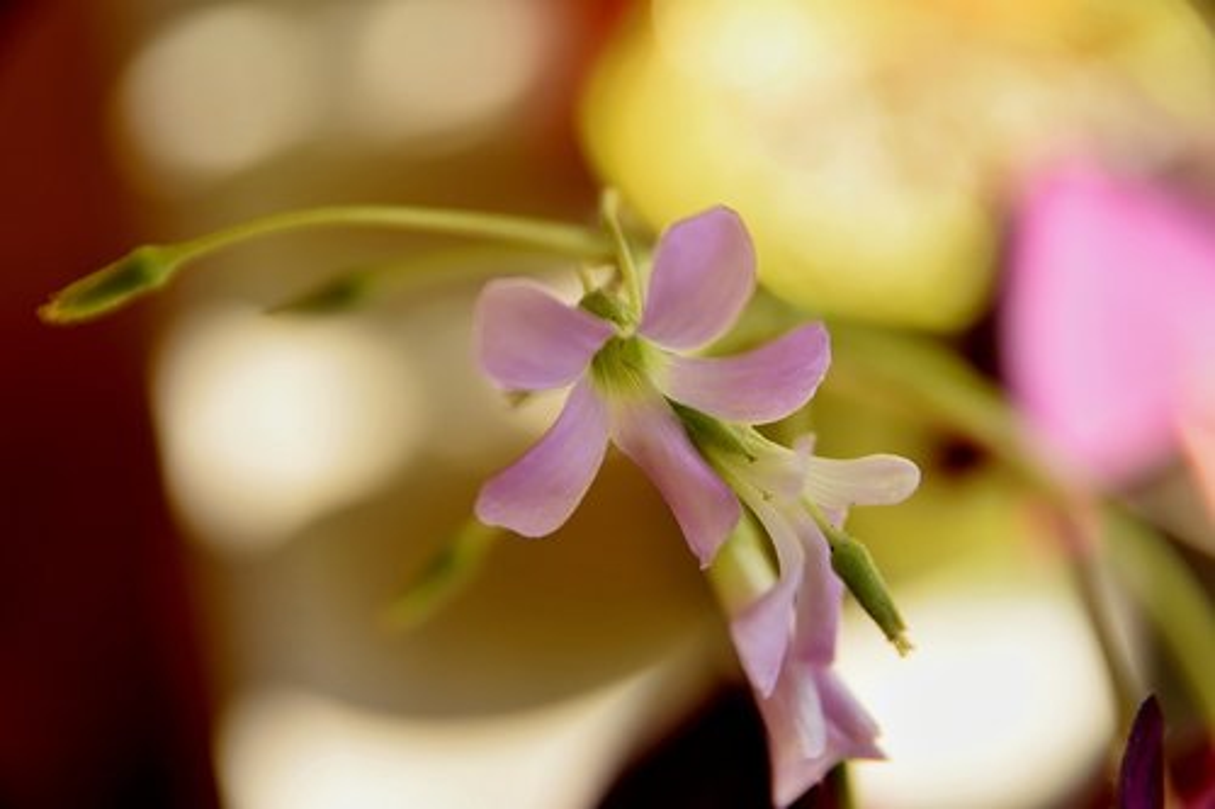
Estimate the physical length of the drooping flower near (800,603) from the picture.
2.6 centimeters
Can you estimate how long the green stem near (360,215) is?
4.5 centimeters
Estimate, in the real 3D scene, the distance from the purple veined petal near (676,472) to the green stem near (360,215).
3.8 centimeters
